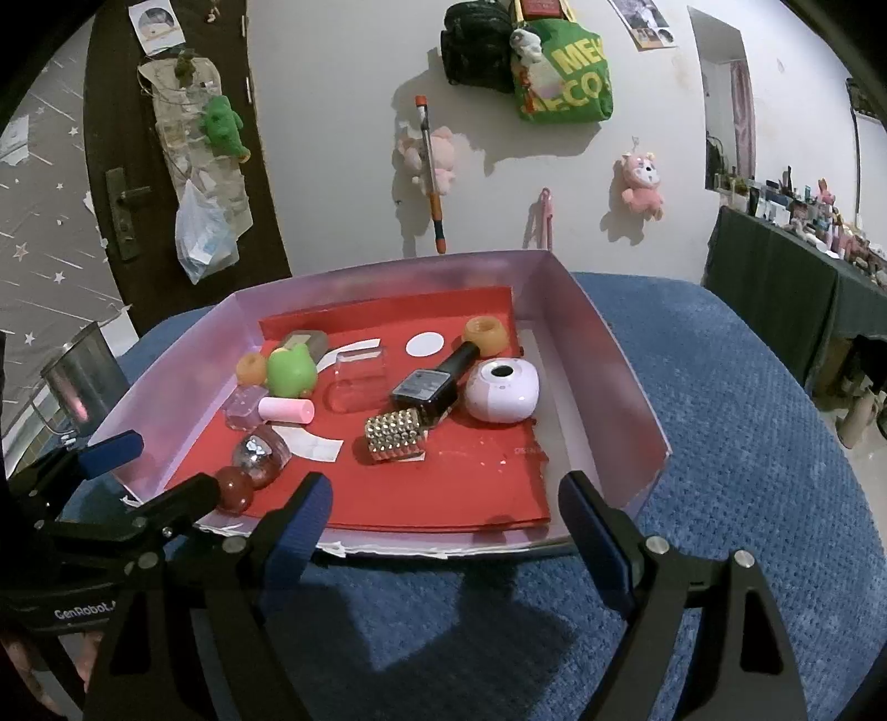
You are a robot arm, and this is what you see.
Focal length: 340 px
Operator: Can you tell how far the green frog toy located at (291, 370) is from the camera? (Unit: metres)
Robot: 0.231 metres
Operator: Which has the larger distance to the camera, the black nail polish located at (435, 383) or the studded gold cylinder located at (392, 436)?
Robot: the black nail polish
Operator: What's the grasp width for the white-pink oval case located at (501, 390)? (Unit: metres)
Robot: 0.045 metres
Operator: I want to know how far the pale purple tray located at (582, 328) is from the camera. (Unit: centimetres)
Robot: 19.0 centimetres
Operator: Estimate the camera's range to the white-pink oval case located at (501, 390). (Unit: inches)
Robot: 7.5 inches
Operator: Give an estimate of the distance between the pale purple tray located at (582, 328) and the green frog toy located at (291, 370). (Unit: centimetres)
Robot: 20.1 centimetres
